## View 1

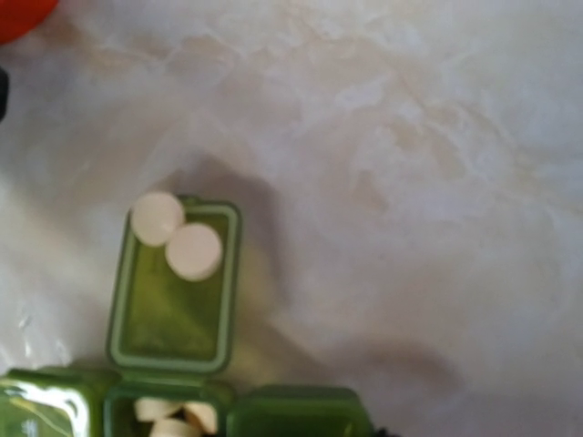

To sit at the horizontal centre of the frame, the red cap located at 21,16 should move right.
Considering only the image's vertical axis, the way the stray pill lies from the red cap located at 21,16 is down.
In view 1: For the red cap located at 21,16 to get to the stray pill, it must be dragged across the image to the right.
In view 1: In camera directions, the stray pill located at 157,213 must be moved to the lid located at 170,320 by 0.004 meters right, 0.024 meters down and 0.005 meters back.
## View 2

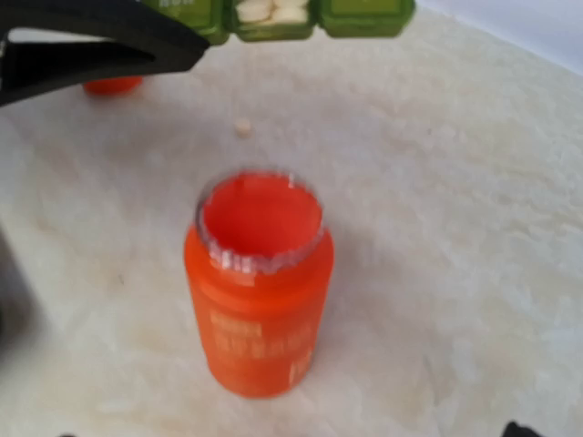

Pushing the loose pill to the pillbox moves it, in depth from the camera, closer
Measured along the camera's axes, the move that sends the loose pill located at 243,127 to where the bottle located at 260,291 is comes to 0.023 meters right, 0.088 meters down and 0.190 meters back.
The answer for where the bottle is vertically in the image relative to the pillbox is down.
